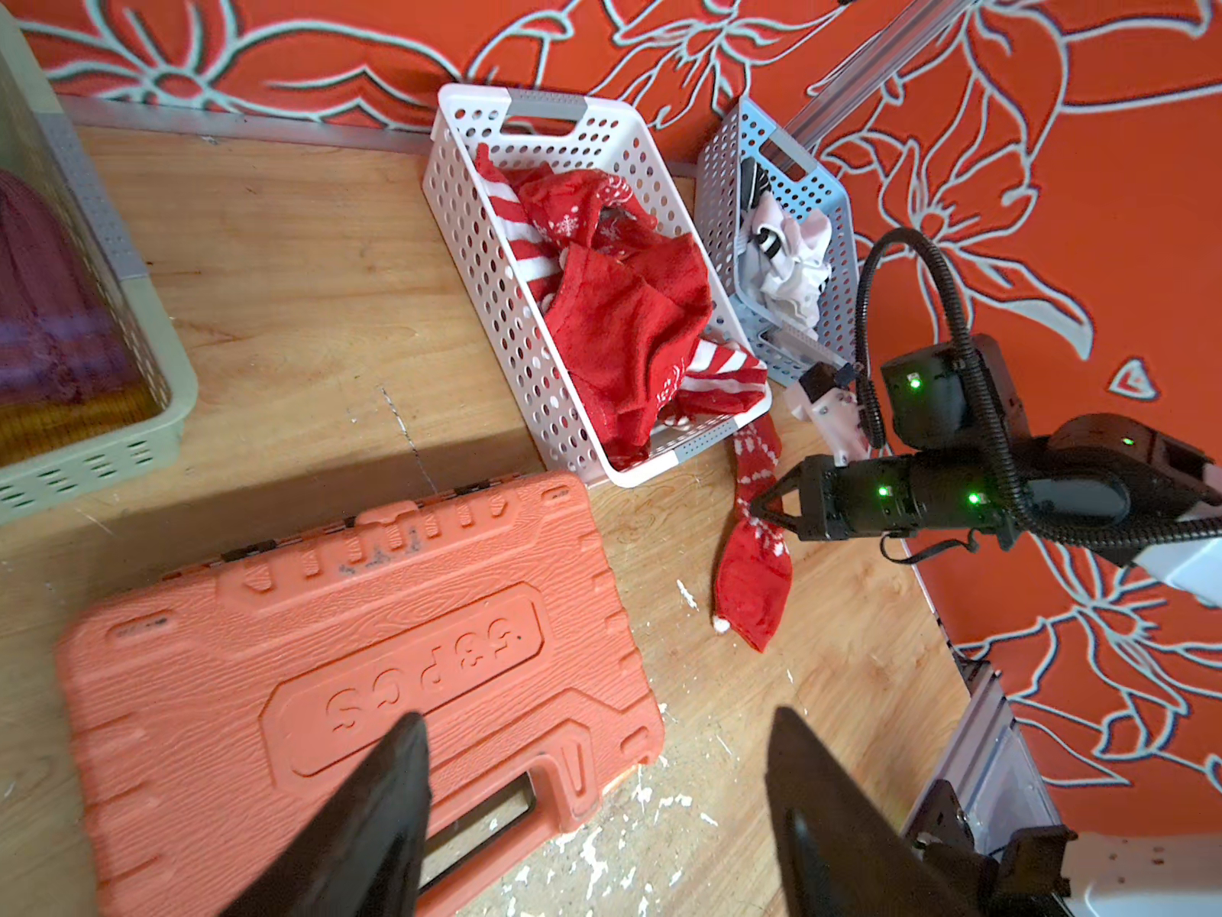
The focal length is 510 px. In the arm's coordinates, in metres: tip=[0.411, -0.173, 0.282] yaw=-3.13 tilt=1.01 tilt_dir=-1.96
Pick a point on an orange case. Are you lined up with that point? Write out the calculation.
Orange case: at (344, 675)
Going straight down, the gripper lands at: (376, 707)
Offset right in the picture ~ -0.017 m
Offset up in the picture ~ 0.013 m
Picture right, in the arm's axes = (cos(yaw), sin(yaw)) = (cos(-3.13), sin(-3.13)) = (-1.000, -0.012)
Picture up, in the arm's axes = (-sin(yaw), cos(yaw)) = (0.012, -1.000)
Move = offset right * picture right + offset up * picture up = -0.017 * (-1.000, -0.012) + 0.013 * (0.012, -1.000) = (0.017, -0.013) m
Target = tip + move = (0.411, -0.173) + (0.017, -0.013) = (0.428, -0.186) m
Length of the move = sqrt(0.017**2 + (-0.013)**2) = 0.021 m
Lined up (within 0.02 m)? 0.021 >= 0.02, so no
